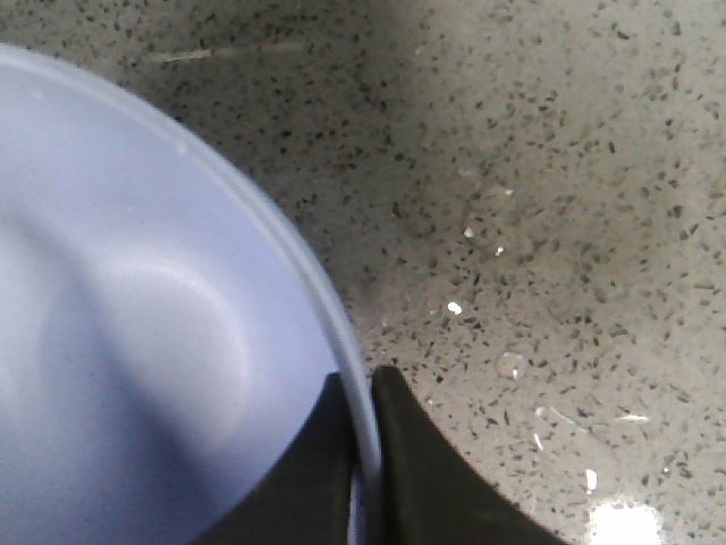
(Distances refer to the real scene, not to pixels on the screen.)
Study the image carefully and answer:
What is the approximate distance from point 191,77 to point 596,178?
0.388 feet

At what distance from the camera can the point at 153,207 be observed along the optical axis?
12.6cm

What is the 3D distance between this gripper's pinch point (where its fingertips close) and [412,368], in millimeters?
41

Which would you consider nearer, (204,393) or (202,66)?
(204,393)

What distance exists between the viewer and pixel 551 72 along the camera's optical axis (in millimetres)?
149

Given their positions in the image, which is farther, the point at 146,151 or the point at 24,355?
the point at 24,355

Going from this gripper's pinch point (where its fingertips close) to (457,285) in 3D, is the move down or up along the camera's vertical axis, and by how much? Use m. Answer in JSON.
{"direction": "up", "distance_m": 0.025}

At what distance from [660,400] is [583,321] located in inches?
1.08

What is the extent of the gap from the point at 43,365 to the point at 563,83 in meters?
0.15

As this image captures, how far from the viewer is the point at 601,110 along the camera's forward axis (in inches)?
5.80

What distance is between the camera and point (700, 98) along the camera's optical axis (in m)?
0.14

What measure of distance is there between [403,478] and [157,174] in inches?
3.17

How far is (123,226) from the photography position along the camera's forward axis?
0.433ft

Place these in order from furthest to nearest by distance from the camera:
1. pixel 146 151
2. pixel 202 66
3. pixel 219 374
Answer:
pixel 202 66, pixel 219 374, pixel 146 151

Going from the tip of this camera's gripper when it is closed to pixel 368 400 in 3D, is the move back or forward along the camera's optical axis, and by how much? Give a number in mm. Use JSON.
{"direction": "back", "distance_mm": 18}

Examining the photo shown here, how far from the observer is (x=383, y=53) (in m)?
0.16

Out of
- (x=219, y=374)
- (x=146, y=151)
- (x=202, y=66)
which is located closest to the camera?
(x=146, y=151)

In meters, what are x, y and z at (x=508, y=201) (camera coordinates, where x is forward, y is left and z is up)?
(0.151, -0.038, 0.016)

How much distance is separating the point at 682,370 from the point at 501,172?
0.227 ft

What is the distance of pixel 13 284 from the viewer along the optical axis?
139mm

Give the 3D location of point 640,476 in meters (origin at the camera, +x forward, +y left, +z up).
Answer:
(0.147, -0.071, -0.056)

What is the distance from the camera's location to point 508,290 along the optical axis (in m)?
0.15

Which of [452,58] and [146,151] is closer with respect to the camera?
[146,151]

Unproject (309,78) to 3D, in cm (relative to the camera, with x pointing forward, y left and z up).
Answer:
(16.0, 1.7, 5.2)

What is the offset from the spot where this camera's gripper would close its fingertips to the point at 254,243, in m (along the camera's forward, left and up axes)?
(0.003, 0.025, 0.036)

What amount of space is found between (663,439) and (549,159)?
79mm

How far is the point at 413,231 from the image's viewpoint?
0.16 m
